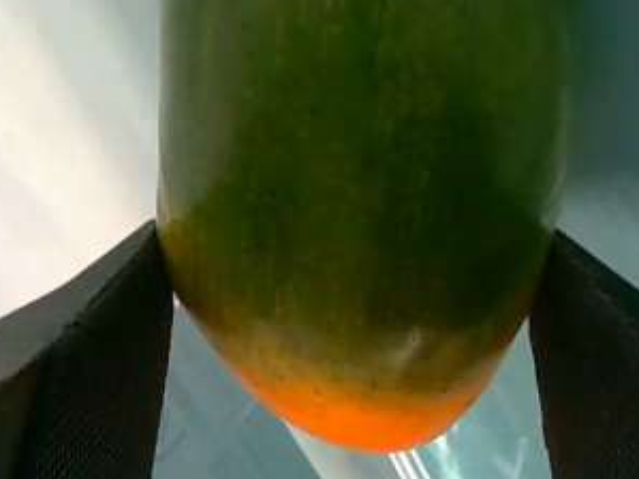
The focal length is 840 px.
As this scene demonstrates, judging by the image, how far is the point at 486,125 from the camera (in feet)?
0.36

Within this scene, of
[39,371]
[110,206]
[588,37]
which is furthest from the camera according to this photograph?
[110,206]

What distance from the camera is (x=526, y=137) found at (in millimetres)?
114

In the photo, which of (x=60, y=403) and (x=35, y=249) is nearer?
(x=60, y=403)

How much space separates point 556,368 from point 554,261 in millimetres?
17

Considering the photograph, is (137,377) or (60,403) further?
(137,377)

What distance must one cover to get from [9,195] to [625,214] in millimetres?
178

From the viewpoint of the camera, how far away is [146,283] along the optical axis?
138mm

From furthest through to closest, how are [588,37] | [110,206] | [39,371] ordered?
[110,206] > [588,37] > [39,371]

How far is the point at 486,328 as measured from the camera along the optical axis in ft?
0.41

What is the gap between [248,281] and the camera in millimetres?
123

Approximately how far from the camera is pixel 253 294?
0.406 ft

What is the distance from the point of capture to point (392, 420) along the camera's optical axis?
133 mm

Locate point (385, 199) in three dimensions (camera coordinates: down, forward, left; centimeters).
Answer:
(-0.5, 11.2, -0.9)

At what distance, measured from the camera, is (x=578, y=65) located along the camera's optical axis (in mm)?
123

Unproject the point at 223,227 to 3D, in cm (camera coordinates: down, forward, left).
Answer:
(-0.2, 12.1, 1.4)

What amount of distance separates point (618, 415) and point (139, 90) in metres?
0.13

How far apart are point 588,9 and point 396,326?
0.187ft

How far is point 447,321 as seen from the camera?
122 millimetres

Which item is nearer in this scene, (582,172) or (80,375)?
(80,375)

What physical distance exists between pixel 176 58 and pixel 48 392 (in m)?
0.05

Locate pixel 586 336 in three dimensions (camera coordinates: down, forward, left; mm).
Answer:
(14, 121, -39)

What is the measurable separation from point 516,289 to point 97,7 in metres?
0.11
